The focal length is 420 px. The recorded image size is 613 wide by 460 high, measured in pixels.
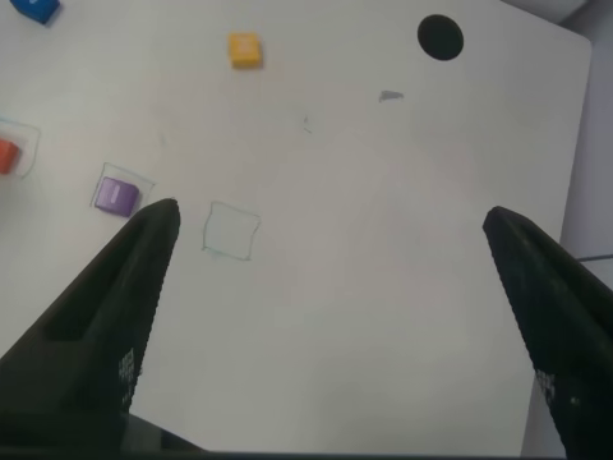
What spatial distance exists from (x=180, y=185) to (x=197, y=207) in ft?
0.089

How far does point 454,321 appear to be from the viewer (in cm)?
44.4

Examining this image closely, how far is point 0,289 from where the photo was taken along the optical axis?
36.8 centimetres

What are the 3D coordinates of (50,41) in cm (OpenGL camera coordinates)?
(-25.5, 18.8, -40.8)

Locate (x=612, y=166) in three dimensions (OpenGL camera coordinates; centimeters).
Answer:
(33.8, 7.0, -45.9)

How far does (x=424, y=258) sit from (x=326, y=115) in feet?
0.616

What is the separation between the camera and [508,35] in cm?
51.2

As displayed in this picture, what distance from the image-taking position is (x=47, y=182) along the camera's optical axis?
0.389 metres

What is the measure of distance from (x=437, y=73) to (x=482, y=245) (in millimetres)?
206

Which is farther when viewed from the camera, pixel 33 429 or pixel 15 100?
pixel 15 100

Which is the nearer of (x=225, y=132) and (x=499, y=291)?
(x=225, y=132)

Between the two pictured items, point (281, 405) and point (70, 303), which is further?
point (281, 405)

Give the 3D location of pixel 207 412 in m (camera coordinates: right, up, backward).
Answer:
(-0.093, -0.172, -0.386)

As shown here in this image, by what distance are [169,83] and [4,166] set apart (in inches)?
6.78

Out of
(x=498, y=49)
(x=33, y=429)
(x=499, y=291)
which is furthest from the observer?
(x=498, y=49)

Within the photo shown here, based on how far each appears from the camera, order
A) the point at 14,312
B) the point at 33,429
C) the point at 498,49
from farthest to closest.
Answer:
the point at 498,49 > the point at 14,312 > the point at 33,429

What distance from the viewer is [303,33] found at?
461 millimetres

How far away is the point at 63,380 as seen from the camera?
7.5cm

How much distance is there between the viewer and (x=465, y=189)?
470mm

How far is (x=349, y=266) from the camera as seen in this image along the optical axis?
0.432 m

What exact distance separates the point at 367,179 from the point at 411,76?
0.137 m

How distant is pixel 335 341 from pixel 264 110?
251mm

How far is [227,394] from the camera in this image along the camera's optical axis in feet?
1.286
